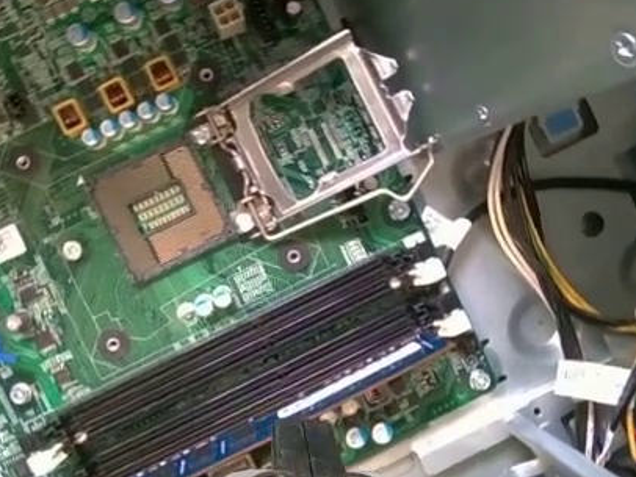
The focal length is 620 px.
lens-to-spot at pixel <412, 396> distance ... 23.9 centimeters
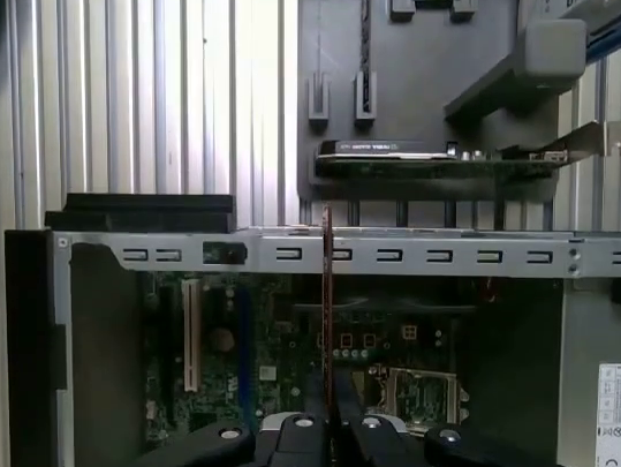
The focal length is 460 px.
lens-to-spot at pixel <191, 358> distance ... 34.7 centimeters
